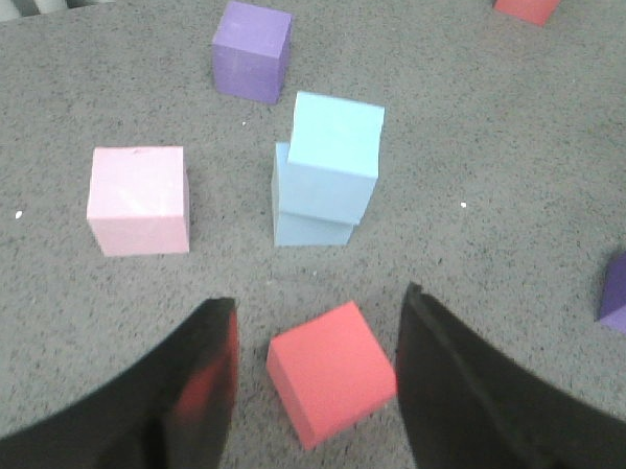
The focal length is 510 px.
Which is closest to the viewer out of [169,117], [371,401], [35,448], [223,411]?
[35,448]

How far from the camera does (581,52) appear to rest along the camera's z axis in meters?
0.580

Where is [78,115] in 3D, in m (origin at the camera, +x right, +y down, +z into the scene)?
(-0.206, -0.105, 0.452)

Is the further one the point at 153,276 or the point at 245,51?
the point at 245,51

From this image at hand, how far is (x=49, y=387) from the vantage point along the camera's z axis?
13.58 inches

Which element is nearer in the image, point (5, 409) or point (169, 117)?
point (5, 409)

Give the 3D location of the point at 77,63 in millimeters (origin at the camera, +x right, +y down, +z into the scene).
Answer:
(-220, -161, 479)

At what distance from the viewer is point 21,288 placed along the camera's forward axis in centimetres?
37.3

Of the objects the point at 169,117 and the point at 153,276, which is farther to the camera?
the point at 169,117

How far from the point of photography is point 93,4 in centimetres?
52.9

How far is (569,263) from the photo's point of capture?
440mm

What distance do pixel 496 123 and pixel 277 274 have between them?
0.911 ft

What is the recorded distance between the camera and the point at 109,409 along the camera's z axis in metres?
0.072

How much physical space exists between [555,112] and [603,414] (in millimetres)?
527

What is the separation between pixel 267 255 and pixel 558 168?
0.296 metres

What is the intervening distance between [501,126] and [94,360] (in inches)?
16.41

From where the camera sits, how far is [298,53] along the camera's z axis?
20.61 inches

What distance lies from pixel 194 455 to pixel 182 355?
0.017 metres

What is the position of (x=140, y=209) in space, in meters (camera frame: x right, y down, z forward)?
(-0.116, -0.017, 0.348)

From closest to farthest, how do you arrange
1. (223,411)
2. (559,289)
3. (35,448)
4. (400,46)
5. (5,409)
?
1. (35,448)
2. (223,411)
3. (5,409)
4. (559,289)
5. (400,46)

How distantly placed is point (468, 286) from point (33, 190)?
14.05 inches

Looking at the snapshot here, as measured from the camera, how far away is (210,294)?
388 mm

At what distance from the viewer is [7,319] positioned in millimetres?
362
